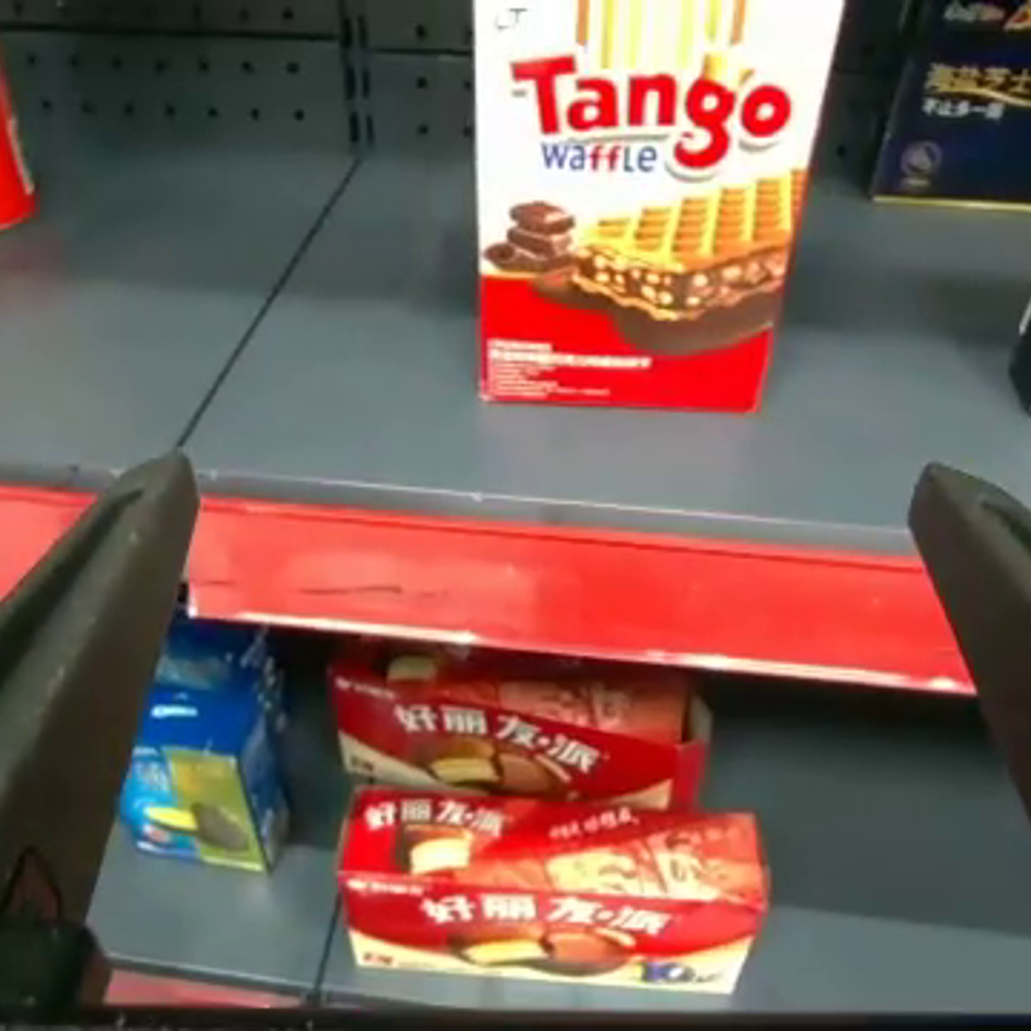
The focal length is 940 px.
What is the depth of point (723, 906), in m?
0.51
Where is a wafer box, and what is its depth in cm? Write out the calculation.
Location: (648, 196)
Endpoints: (479, 206), (803, 206)
Span in pixels = 803 − 479 = 324 px
Physical span ≈ 9.9 cm
Distance = focal length × physical span ÷ span in pixels = 940 × 9.9 ÷ 324 = 28.7 cm
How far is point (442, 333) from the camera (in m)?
0.38
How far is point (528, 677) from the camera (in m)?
0.61
